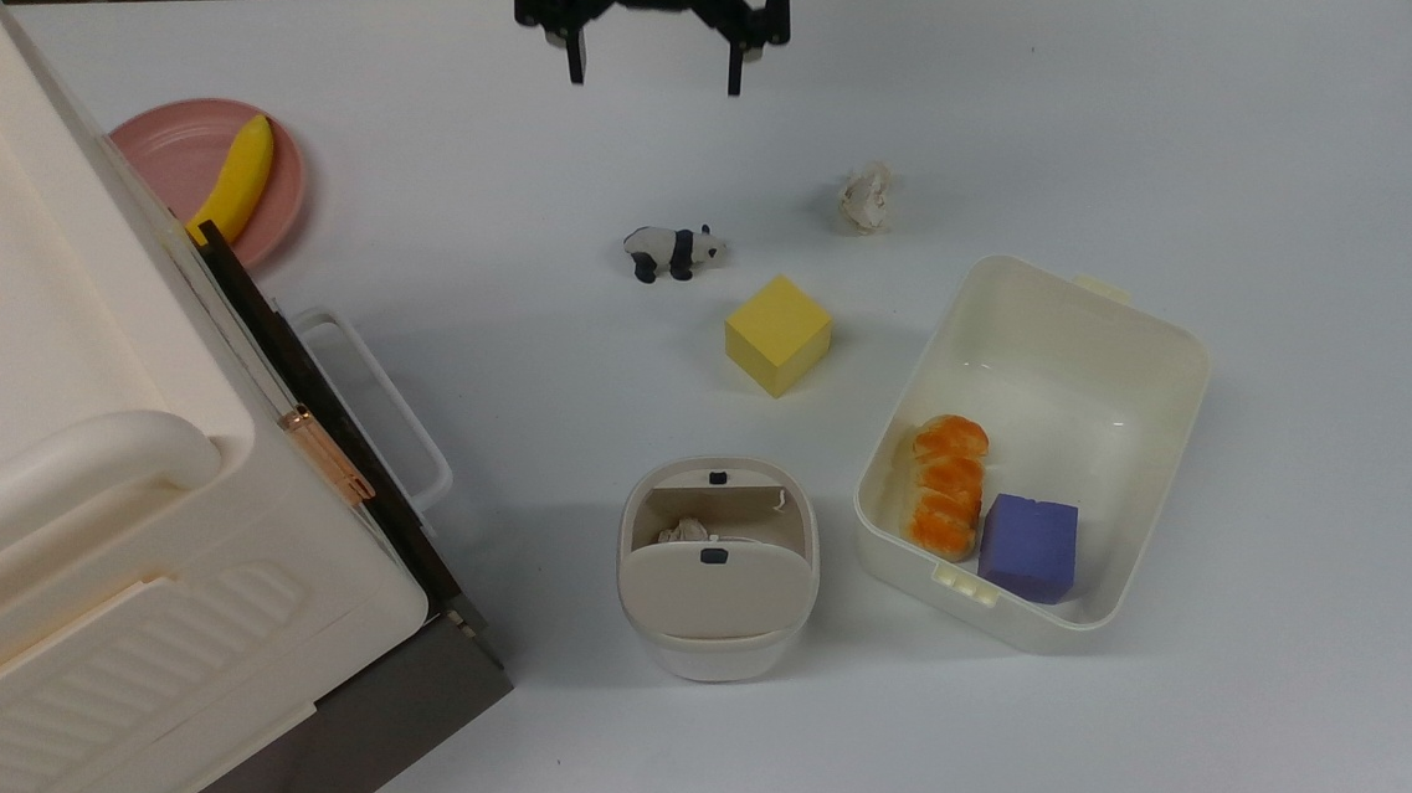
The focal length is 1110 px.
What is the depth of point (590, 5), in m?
0.593
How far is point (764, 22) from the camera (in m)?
0.608
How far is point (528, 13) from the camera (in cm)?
60.5
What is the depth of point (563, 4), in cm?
61.5
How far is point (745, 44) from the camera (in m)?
0.621
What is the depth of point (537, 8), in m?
0.601
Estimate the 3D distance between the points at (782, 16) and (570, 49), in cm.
12.4
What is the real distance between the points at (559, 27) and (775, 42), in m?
0.120
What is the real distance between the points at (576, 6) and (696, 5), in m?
0.064
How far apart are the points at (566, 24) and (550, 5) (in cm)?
1.3
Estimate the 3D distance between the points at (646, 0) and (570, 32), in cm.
5.0
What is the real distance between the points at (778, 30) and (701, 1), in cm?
4.7
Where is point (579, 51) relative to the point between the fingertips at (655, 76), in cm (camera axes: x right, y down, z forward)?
-4.2, -0.9, -1.9
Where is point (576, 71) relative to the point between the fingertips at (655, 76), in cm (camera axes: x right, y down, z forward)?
-4.4, 0.2, -1.7
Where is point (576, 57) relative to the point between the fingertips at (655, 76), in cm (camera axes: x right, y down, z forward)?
-4.2, -0.3, -2.6
